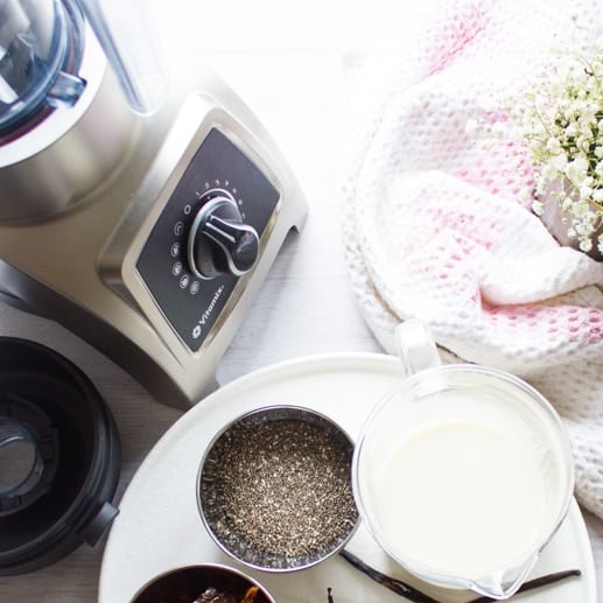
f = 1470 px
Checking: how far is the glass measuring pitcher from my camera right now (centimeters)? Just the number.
68
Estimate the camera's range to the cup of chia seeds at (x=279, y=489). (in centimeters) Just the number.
70
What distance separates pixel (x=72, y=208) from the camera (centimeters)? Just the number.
61
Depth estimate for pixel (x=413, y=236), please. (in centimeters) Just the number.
72
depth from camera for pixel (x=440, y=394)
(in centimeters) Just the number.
70
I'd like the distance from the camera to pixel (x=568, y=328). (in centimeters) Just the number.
70
